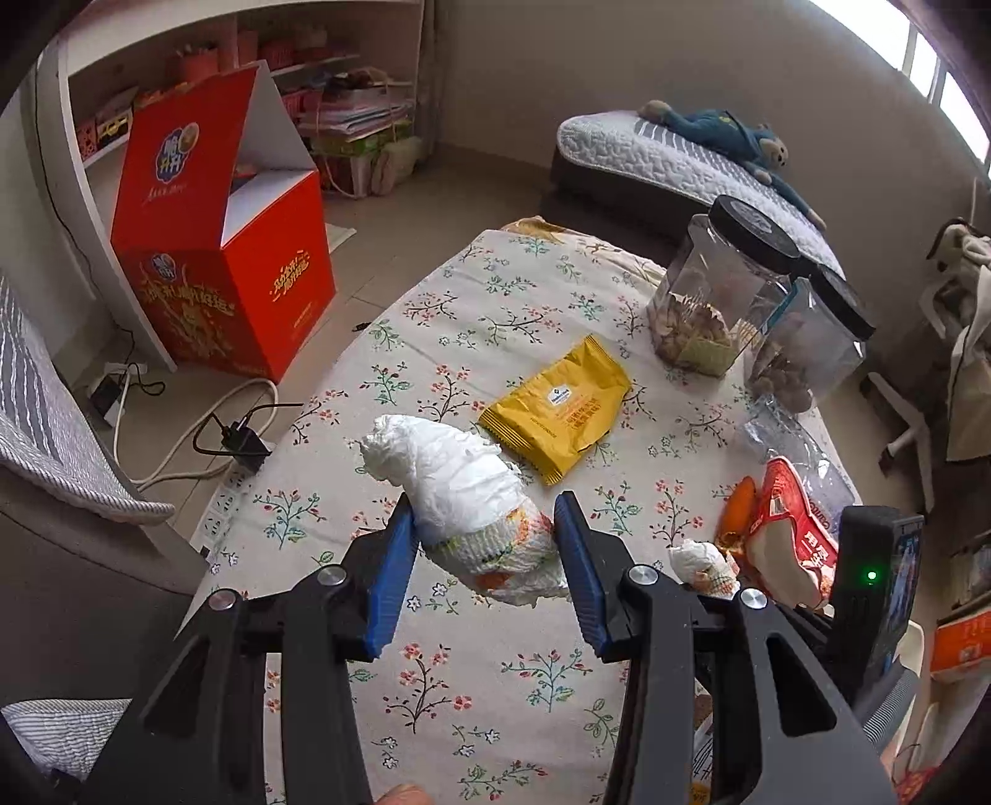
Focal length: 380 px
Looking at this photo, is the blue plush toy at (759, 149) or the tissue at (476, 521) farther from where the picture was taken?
The blue plush toy.
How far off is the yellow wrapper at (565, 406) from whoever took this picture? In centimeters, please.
29.5 centimeters.
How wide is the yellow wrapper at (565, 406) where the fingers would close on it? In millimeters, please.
70 millimeters.
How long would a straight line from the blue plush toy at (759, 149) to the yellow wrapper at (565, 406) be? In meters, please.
0.833 meters.
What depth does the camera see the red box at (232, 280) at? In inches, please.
15.6 inches.
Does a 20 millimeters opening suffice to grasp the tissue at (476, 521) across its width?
No.
